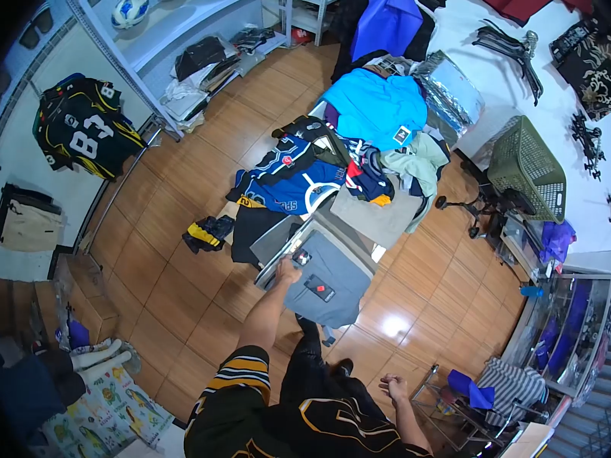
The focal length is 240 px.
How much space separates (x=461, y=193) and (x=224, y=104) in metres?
1.901

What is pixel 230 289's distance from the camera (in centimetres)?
138.2

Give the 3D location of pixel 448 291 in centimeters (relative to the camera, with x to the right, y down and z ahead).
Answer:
(101.6, 44.5, 140.3)

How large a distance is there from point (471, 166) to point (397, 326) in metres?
1.261

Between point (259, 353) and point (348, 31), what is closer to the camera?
point (259, 353)

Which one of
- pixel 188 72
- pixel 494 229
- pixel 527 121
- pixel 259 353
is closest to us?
pixel 259 353

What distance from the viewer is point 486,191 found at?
3.723ft

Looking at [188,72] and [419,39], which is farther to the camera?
[188,72]

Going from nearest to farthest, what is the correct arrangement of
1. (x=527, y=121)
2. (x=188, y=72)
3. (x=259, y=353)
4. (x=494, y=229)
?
1. (x=259, y=353)
2. (x=527, y=121)
3. (x=188, y=72)
4. (x=494, y=229)

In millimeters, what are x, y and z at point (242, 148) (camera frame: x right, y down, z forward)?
(-424, -532, 1458)

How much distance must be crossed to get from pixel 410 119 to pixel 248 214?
2.792ft

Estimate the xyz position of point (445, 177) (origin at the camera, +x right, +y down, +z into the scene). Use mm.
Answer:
(1078, -406, 1555)

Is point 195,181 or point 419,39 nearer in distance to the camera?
point 419,39

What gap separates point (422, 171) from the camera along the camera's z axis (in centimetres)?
86.2

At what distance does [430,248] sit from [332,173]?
0.911 metres

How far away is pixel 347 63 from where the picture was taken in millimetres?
1018

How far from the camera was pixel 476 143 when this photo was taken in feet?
4.275

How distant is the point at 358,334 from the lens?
138.8 centimetres

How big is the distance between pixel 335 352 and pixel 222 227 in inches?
42.19

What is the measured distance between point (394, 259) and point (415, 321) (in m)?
0.484

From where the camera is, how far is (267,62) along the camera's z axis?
152.8 centimetres

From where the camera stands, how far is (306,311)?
2.853 ft

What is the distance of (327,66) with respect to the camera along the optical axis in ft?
5.193
